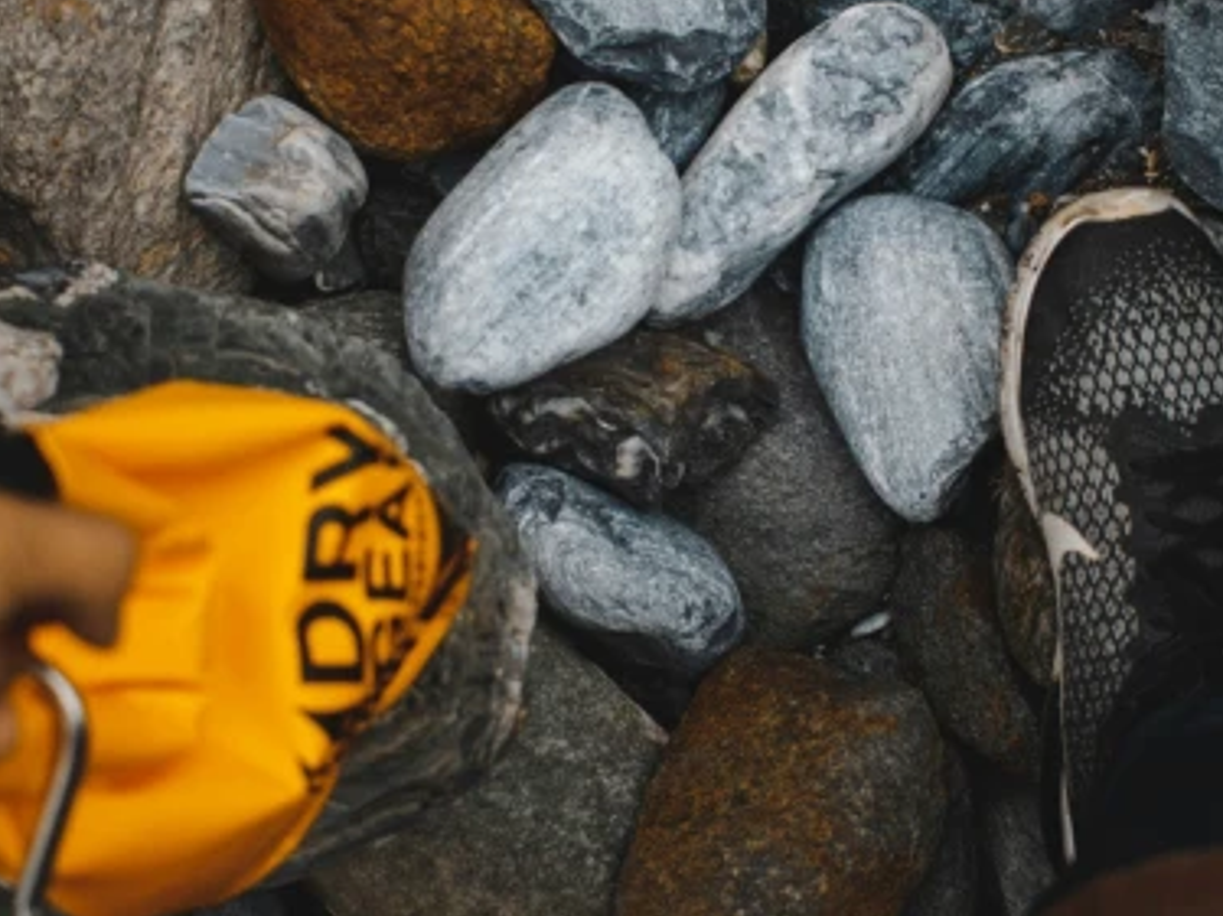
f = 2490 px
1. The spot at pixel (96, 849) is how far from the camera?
63.0 centimetres
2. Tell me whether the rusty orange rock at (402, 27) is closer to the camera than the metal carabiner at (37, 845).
no
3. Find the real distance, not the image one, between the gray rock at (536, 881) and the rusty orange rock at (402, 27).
31.0 centimetres
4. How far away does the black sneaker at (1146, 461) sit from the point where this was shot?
91.8 centimetres
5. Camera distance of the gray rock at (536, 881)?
90.3 centimetres
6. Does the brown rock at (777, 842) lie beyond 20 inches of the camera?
yes
